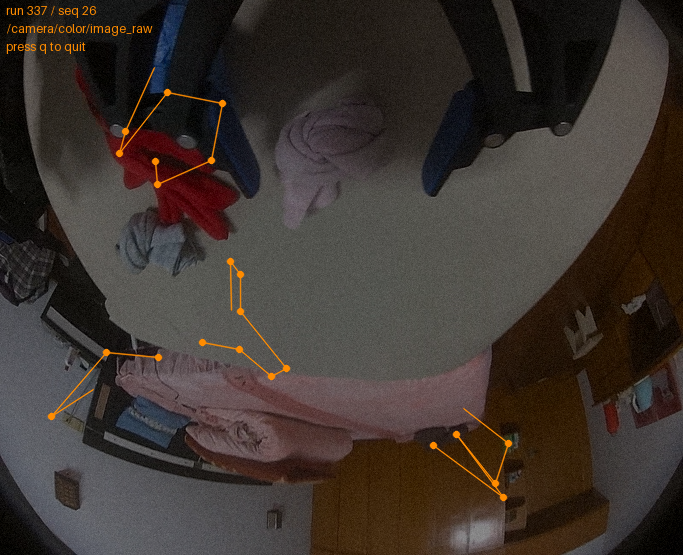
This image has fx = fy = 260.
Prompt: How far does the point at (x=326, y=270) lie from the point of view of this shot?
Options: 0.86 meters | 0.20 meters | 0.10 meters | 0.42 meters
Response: 0.20 meters

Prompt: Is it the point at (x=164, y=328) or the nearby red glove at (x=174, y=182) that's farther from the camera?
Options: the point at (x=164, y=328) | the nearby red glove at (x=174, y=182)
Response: the point at (x=164, y=328)

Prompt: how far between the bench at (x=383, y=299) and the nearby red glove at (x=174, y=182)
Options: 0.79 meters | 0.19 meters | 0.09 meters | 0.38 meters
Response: 0.19 meters

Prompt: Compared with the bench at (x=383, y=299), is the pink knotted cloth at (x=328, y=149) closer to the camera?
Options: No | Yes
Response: Yes

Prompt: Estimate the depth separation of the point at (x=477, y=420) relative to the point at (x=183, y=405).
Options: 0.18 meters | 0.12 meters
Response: 0.18 meters

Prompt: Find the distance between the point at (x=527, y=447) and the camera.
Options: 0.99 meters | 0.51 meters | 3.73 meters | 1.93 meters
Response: 1.93 meters

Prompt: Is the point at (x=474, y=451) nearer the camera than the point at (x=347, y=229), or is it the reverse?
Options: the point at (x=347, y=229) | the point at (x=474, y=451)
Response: the point at (x=347, y=229)

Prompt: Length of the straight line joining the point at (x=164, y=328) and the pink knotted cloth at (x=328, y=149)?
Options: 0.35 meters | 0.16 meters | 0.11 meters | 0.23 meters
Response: 0.35 meters

